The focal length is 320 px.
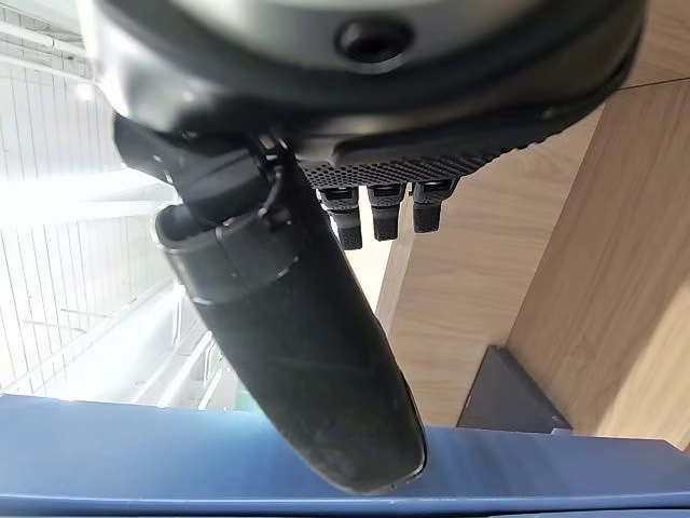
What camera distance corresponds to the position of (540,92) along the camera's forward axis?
4.9 cm

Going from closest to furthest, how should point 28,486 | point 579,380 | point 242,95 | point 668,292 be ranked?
point 242,95
point 28,486
point 668,292
point 579,380

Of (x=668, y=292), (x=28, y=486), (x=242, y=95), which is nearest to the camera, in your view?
(x=242, y=95)

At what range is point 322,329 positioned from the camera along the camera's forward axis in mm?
68

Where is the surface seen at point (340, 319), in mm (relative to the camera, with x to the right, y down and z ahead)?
(-1, 11, 70)

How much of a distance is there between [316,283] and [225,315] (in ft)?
0.063

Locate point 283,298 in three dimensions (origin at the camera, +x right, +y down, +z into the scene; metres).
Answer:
(-0.012, 0.006, 0.064)

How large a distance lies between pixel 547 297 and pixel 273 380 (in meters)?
0.620

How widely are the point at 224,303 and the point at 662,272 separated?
507mm

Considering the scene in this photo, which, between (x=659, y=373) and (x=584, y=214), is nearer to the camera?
(x=659, y=373)

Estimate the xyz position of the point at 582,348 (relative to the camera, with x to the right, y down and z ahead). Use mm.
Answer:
(353, 115, 478)

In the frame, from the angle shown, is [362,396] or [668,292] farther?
[668,292]

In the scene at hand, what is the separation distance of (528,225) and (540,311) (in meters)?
0.158

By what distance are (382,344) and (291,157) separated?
0.049m

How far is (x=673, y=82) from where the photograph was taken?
37.9cm

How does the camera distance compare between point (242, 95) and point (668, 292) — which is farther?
point (668, 292)

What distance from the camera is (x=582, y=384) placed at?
47.0 centimetres

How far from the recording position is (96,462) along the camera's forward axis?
0.114 meters

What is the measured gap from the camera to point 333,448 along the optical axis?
3.19 inches

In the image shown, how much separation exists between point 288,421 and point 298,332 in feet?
0.083

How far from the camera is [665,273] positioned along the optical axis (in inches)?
14.70

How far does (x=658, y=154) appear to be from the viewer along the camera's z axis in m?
0.399

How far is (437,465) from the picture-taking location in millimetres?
132
